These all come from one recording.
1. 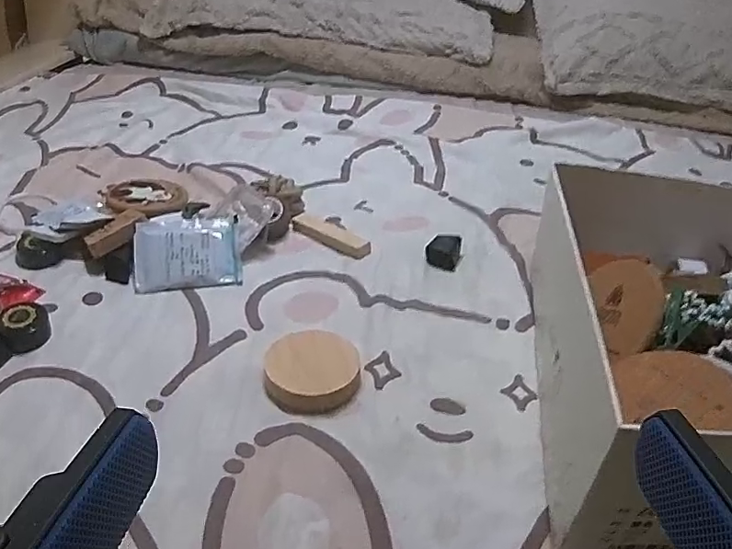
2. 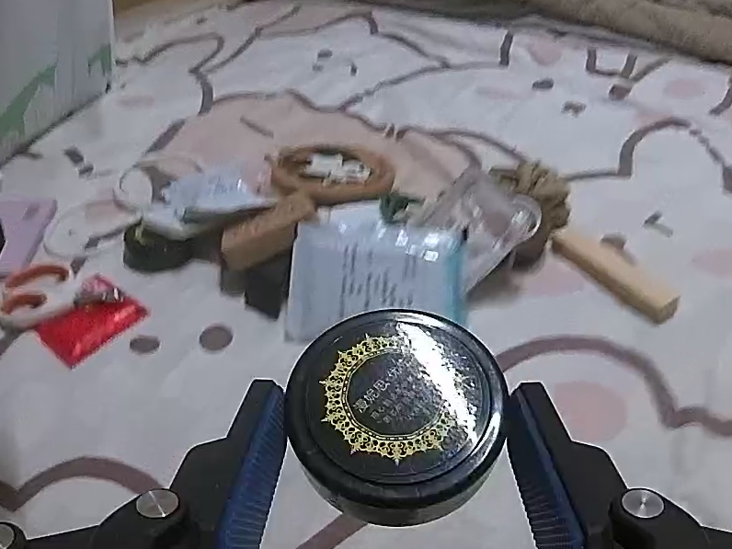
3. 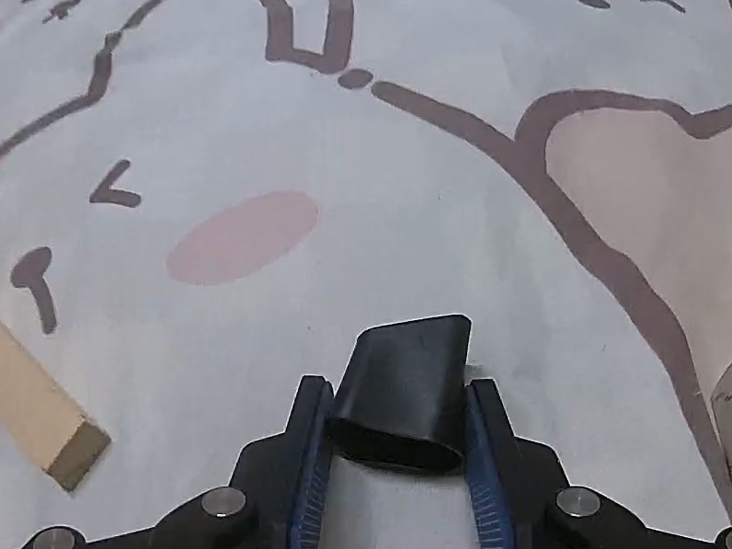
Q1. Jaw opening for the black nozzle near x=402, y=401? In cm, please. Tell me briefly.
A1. I'd estimate 2.5 cm.

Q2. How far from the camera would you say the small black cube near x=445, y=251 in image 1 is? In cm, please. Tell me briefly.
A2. I'd say 51.1 cm.

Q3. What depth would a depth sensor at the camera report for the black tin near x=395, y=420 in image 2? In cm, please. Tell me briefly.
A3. Depth: 10.9 cm.

